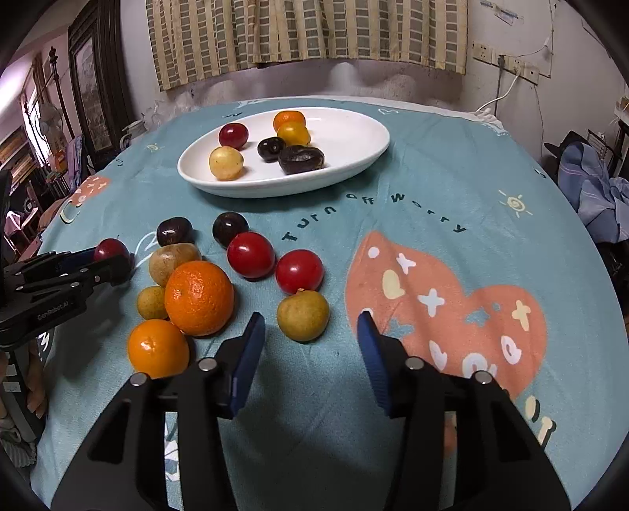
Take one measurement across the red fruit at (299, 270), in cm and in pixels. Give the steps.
Actual size: about 2.9 cm
Endpoints: (275, 275), (322, 267)
Size in the image = sqrt((322 - 275)^2 + (275 - 267)^2) = 48 px
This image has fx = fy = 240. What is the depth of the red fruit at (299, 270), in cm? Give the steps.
Distance = focal length * actual size / size in the image = 240 * 2.9 / 48 = 14.5 cm
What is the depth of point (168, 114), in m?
0.92
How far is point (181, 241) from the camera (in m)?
0.18
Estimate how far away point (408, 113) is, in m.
0.39
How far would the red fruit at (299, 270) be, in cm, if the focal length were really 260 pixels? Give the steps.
Distance = focal length * actual size / size in the image = 260 * 2.9 / 48 = 15.7 cm
